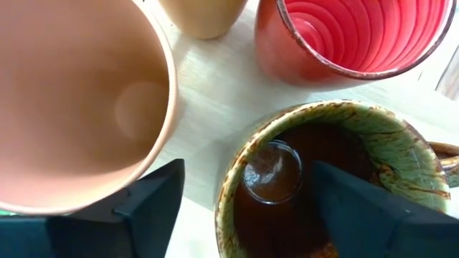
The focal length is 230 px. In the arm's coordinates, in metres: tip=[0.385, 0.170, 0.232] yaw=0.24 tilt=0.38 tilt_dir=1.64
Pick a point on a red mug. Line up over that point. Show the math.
Red mug: pixel (343, 43)
Spot straight below the gripper: (236, 155)
Gap right in the image: about 0.083 m
Gap up in the image: about 0.089 m
Image right, in the arm's axes = (cos(yaw), sin(yaw)) = (cos(0.24), sin(0.24)) = (0.971, 0.238)
Image up, in the arm's axes = (-sin(yaw), cos(yaw)) = (-0.238, 0.971)
Move = gap right * image right + gap up * image up = 0.083 * (0.971, 0.238) + 0.089 * (-0.238, 0.971) = (0.059, 0.106) m
Target = tip + move = (0.385, 0.170) + (0.059, 0.106) = (0.444, 0.276) m
Distance to move = sqrt(0.059^2 + 0.106^2) = 0.121 m
Already lined up (within 0.02 m)? 0.121 >= 0.02, so no
